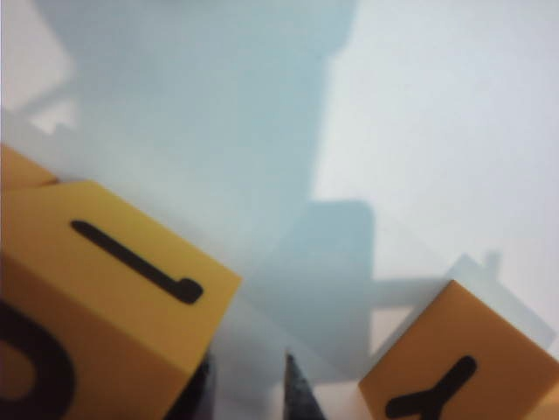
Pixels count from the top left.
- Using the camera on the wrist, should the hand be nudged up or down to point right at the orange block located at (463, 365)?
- down
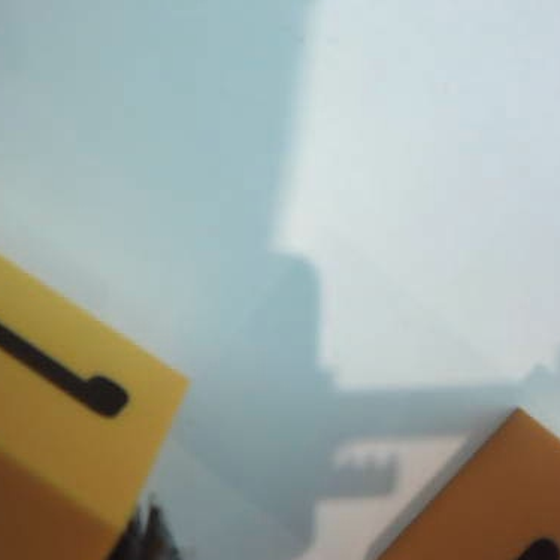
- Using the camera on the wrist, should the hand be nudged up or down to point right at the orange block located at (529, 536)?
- down
